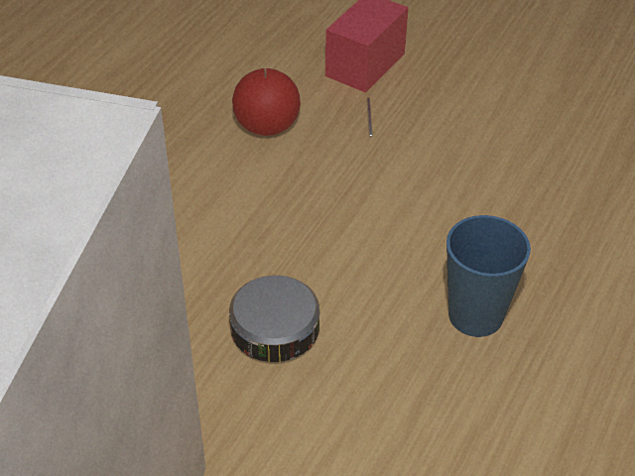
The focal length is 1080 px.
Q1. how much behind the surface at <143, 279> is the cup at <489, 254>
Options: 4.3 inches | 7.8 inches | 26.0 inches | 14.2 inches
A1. 14.2 inches

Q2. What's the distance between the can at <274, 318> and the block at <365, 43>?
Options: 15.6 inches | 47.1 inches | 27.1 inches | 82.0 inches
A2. 15.6 inches

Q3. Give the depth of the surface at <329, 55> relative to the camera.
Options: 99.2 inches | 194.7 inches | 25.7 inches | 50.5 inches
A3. 50.5 inches

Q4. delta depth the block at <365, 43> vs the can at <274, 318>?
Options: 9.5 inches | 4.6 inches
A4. 9.5 inches

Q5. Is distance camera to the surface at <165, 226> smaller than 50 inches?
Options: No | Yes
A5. Yes

